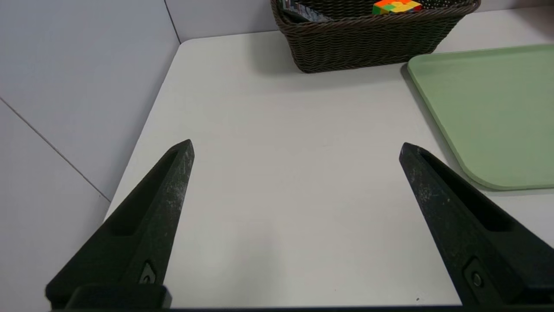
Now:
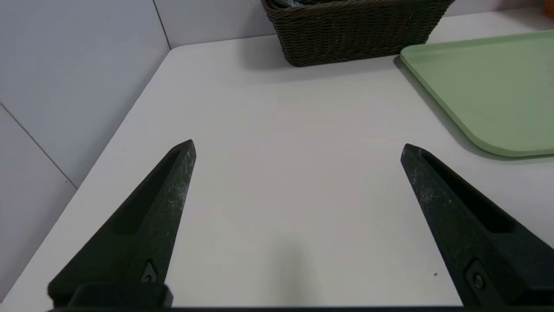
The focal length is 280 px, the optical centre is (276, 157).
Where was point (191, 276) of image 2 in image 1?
[216, 291]
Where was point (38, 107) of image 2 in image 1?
[73, 133]
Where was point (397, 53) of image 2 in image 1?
[405, 61]
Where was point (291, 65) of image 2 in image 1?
[300, 71]
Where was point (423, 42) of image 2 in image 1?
[431, 52]
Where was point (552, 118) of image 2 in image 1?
[539, 149]
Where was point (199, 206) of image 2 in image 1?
[219, 225]
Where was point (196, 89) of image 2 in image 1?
[209, 95]
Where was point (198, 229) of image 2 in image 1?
[219, 247]
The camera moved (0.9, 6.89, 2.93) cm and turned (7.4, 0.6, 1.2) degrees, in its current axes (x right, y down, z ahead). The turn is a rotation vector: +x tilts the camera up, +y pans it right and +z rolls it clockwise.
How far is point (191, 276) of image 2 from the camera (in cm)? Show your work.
Same point in image 1: (216, 291)
Lens distortion: small
Corrected for the turn = (216, 291) rotated by (-7.4, -0.6, -1.2) degrees = (212, 340)
Shift in y = 340 - 276 = 64 px
Pixels from centre = 340 - 157 = 183 px
Depth = (focal length * move down - pixels from centre * move ahead) / shift = (280 * 6.89 - 183 * 2.93) / 64 = (1929.2 - 536.19) / 64 = 1393.01 / 64 = 21.8 cm
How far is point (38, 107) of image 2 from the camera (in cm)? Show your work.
Same point in image 1: (73, 133)
Lens distortion: small
Corrected for the turn = (73, 133) rotated by (-7.4, -0.6, -1.2) degrees = (69, 173)
Shift in y = 173 - 107 = 66 px
Pixels from centre = 173 - 157 = 16 px
Depth = (focal length * move down - pixels from centre * move ahead) / shift = (280 * 6.89 - 16 * 2.93) / 66 = (1929.2 - 46.88) / 66 = 1882.32 / 66 = 28.5 cm
